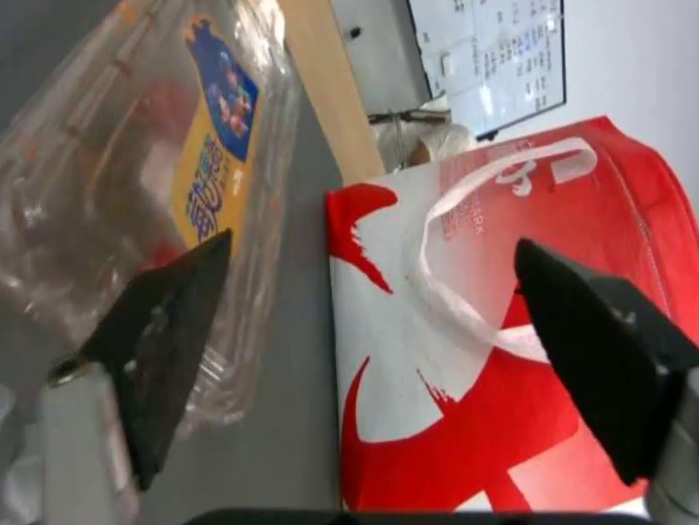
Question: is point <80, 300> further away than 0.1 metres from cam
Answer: yes

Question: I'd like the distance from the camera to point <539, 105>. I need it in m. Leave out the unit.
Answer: 2.88

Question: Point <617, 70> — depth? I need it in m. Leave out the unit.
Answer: 2.63

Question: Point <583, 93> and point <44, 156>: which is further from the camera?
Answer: point <583, 93>

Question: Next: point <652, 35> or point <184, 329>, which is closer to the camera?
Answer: point <184, 329>

